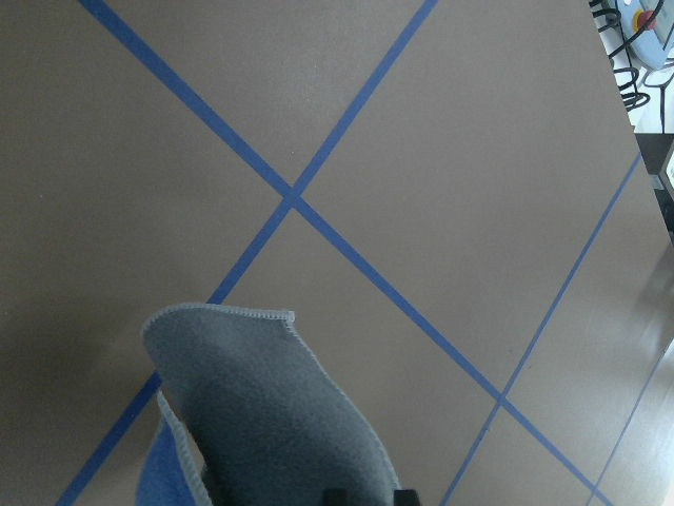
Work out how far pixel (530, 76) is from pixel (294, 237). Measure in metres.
approximately 0.318 metres
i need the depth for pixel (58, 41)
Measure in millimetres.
approximately 264 millimetres
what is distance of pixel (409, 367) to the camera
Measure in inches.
approximately 19.1 inches
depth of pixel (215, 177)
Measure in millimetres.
approximately 330 millimetres
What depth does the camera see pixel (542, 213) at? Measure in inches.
approximately 22.5 inches
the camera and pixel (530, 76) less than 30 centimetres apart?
no
